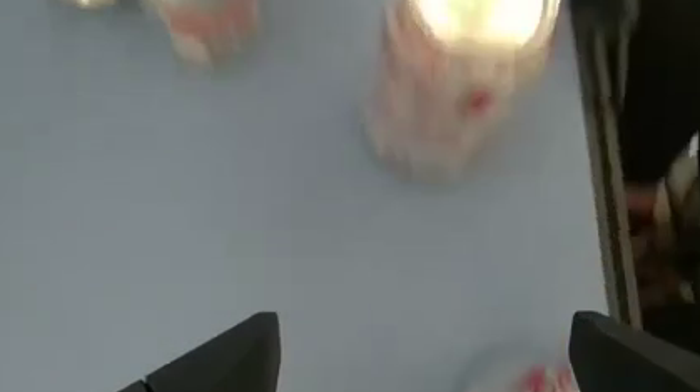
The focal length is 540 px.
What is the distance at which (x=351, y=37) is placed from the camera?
308mm

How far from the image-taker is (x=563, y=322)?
0.27m

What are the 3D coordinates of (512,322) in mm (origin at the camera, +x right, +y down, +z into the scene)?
(83, 65, 268)

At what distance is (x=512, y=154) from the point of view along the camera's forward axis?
0.965 feet

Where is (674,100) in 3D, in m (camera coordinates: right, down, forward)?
(0.206, -0.061, 0.339)

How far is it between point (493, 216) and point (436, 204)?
0.03 m

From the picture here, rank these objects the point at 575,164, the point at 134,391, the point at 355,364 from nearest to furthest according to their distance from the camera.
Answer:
the point at 134,391
the point at 355,364
the point at 575,164

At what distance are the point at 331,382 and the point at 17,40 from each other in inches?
9.30

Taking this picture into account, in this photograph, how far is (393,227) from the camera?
0.913 feet

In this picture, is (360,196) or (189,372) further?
(360,196)

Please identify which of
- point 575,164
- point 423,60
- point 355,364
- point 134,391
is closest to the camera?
point 134,391

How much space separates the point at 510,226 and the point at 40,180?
0.778ft

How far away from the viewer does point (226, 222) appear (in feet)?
0.90

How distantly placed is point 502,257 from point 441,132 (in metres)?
0.08

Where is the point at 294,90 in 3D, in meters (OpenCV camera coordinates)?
(-0.029, -0.056, 0.296)

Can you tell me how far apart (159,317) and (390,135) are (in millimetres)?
140

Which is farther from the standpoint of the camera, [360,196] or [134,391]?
[360,196]

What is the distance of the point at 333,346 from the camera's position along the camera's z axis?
0.26 metres

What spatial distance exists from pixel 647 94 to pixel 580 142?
7.4 centimetres

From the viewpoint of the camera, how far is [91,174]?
0.28 metres

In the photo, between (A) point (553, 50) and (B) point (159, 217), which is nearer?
(B) point (159, 217)

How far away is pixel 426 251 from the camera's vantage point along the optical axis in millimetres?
276

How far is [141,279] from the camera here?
10.32 inches
